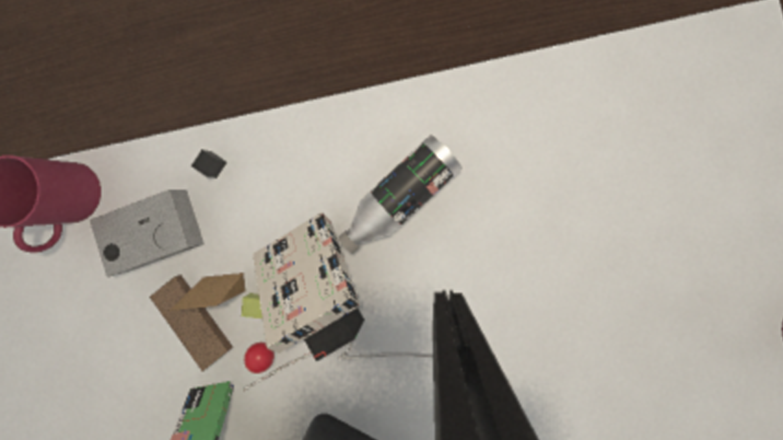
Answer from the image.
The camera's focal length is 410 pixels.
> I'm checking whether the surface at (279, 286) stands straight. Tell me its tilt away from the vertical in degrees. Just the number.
51
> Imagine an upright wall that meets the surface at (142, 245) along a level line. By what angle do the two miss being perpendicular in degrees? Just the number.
0
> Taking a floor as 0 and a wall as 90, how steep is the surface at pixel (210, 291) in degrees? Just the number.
72
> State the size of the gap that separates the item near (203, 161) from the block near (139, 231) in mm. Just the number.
39
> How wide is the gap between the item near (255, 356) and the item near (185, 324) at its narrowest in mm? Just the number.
26
